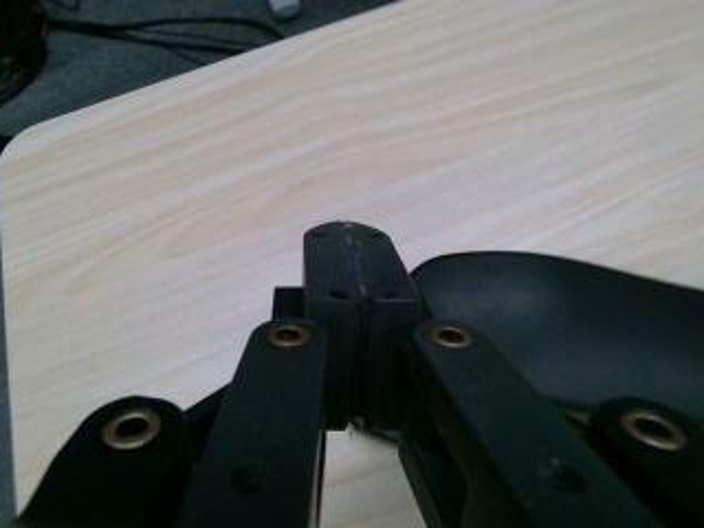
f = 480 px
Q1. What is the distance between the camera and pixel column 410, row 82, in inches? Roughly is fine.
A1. Around 10 inches.

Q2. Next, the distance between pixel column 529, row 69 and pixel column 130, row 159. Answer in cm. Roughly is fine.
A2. Looks like 22 centimeters.

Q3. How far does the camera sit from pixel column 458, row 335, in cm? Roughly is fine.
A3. The depth is 8 centimeters.

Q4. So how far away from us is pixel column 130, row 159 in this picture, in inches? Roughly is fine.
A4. Somewhere near 10 inches.

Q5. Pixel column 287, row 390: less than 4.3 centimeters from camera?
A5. No.

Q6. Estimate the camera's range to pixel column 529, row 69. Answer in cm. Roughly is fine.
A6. Close to 27 centimeters.

